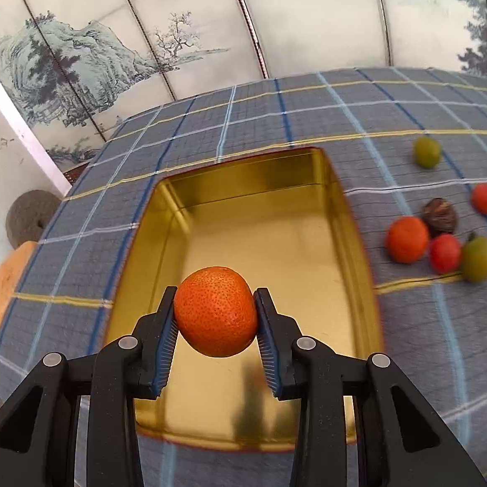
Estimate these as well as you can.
Would a student be correct in claiming the camera is closer to the orange tangerine near (215,310) than to the painted screen? yes
Suppose the empty gold tin near (340,204) moved straight down the image without any sideways drift. Would it end up in the right half of the frame? yes
To touch the orange tangerine near (215,310), would the camera have to travel farther than the painted screen is from it? no
If pixel rows were numbered from the bottom of the photo upward, which of the painted screen or the orange tangerine near (215,310) would sit on a higher-numbered row? the painted screen
